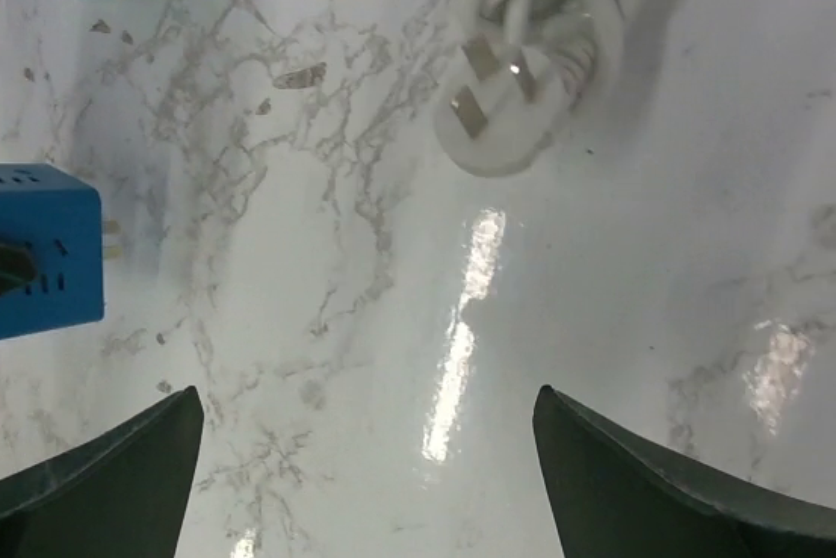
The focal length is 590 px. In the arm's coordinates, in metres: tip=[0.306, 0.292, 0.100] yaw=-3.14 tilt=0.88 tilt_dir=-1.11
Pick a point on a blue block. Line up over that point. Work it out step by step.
Blue block: pixel (38, 207)
Where the gripper would land: (474, 358)
Gap right in the image ~ -0.149 m
Gap up in the image ~ 0.058 m
Image right, in the arm's axes = (cos(yaw), sin(yaw)) = (cos(-3.14), sin(-3.14)) = (-1.000, -0.002)
Image up, in the arm's axes = (-sin(yaw), cos(yaw)) = (0.002, -1.000)
Move = gap right * image right + gap up * image up = -0.149 * (-1.000, -0.002) + 0.058 * (0.002, -1.000) = (0.149, -0.058) m
Goal = tip + move = (0.306, 0.292) + (0.149, -0.058) = (0.455, 0.234) m
Length of the move = sqrt(0.149**2 + (-0.058)**2) = 0.160 m
Lined up already (within 0.02 m)? 0.160 >= 0.02, so no
